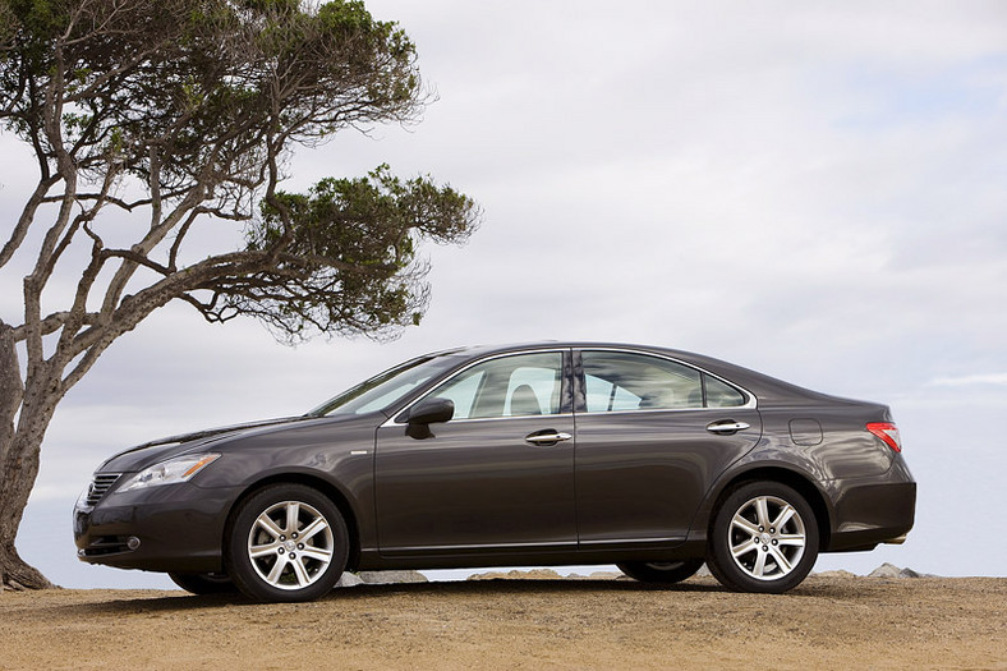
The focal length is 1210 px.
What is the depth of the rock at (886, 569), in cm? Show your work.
Edges: (867, 574), (900, 576)
Actual size ≈ 37.7 cm
Size in the image = sqrt((900 - 867)^2 + (576 - 574)^2) = 33 px
Distance = focal length * actual size / size in the image = 1210 * 37.7 / 33 = 1382.3 cm
